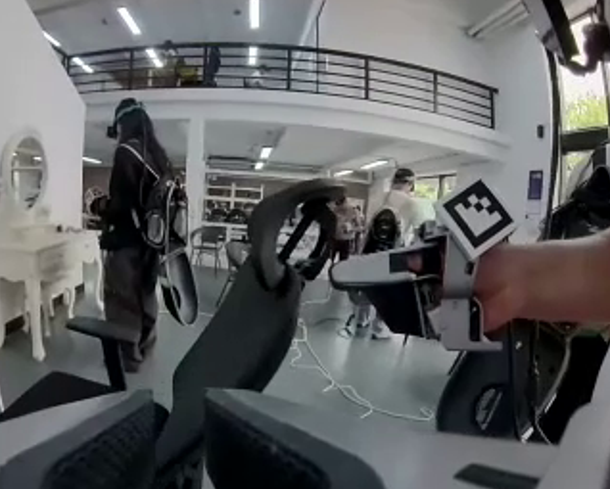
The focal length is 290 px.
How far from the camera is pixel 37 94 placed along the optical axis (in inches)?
54.59

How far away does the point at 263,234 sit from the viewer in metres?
0.34

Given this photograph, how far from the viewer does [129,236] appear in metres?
1.50

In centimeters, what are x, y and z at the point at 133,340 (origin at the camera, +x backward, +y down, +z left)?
(-71.1, 29.1, 48.1)

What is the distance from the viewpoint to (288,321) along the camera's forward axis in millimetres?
326

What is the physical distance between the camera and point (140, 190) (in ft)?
4.78

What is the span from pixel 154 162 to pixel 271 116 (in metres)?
3.27

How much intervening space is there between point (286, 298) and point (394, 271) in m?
0.12

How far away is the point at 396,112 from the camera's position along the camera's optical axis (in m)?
4.71

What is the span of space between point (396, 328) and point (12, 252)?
188.8 cm

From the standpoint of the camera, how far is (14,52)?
1053 mm

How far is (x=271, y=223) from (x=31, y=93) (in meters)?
2.38

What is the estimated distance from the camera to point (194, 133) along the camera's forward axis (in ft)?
13.57

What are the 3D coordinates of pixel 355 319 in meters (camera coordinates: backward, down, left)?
(-2.995, 0.734, -0.525)

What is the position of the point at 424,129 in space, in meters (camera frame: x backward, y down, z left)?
(-4.893, -1.850, -2.064)

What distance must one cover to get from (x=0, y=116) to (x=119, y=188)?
3.291 ft

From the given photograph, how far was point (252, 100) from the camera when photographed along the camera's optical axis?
13.900ft
